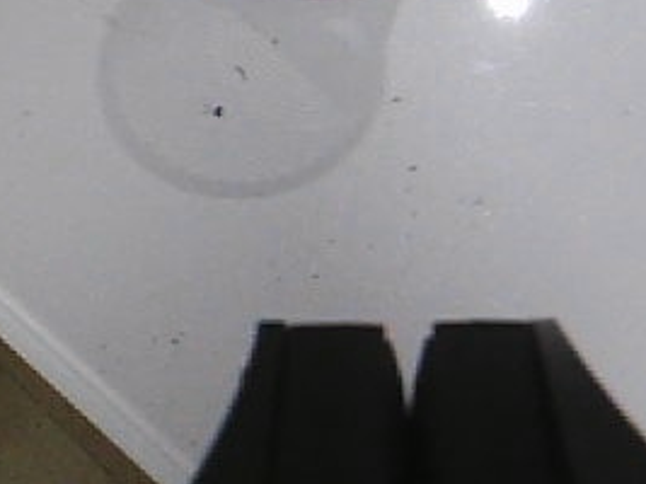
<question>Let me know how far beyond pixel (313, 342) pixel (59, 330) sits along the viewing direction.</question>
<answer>24.3 cm</answer>
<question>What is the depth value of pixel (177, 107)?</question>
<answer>38.1 cm</answer>
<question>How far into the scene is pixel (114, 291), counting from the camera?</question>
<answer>36.0 cm</answer>
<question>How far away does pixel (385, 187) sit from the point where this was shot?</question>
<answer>37.3 cm</answer>
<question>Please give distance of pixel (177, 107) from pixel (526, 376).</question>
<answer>28.5 cm</answer>
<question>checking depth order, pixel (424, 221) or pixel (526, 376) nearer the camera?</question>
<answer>pixel (526, 376)</answer>
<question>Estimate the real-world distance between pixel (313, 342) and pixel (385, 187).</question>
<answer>26.2 cm</answer>
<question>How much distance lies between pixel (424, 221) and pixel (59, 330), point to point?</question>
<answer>11.2 cm</answer>
